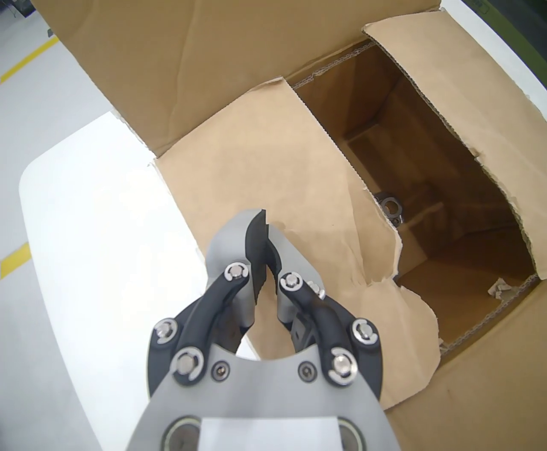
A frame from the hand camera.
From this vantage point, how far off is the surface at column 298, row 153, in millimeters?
That's 152 mm.
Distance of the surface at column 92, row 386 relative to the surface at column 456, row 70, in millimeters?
Around 587 mm, point to point.
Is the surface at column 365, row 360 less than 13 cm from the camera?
Yes.
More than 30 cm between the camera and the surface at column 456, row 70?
No.
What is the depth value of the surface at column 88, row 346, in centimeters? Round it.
About 30 cm.
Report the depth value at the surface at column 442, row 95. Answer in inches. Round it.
The depth is 6 in.
